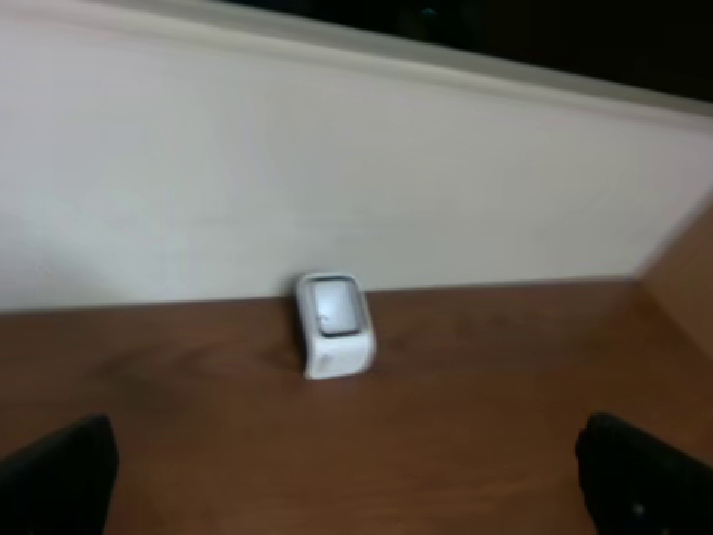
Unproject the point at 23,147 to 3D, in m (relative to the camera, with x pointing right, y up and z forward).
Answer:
(-0.316, 0.113, 0.443)

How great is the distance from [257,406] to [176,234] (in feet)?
0.763

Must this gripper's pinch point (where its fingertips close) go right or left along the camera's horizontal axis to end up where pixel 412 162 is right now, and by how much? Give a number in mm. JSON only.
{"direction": "right", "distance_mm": 75}

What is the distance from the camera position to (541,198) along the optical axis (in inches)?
30.71

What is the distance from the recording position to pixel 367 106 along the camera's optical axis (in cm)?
54.2

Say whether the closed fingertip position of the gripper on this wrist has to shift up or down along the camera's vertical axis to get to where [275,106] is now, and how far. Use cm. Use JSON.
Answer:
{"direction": "up", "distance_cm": 20.3}

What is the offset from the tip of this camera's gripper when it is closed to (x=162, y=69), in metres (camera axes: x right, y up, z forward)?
(-0.175, 0.217, 0.342)

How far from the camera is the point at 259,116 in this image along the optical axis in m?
0.505

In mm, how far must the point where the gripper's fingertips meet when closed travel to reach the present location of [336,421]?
540

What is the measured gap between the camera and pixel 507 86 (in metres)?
0.593

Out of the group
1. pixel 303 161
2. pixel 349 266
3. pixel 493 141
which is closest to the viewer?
pixel 303 161

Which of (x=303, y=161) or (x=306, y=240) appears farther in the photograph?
(x=306, y=240)

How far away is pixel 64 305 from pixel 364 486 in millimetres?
432

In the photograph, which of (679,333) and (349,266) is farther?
(679,333)

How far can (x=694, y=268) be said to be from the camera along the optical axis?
99.3cm

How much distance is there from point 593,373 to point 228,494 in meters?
0.634

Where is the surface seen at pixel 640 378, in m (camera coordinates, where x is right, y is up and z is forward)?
(0.502, -0.196, 0.863)

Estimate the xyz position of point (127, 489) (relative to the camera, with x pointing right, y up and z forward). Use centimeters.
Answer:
(-23.2, -22.5, 47.7)

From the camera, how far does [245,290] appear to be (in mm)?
690

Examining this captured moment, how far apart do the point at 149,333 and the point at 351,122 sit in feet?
1.200

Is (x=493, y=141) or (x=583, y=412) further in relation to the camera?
(x=583, y=412)

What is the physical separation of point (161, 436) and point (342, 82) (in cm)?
43.2

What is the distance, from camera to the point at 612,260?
1.022m

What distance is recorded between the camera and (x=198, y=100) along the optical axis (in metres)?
0.470

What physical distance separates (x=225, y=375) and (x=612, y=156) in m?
0.667

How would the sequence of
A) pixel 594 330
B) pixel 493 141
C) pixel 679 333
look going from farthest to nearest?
pixel 679 333
pixel 594 330
pixel 493 141

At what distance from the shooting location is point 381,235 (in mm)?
709
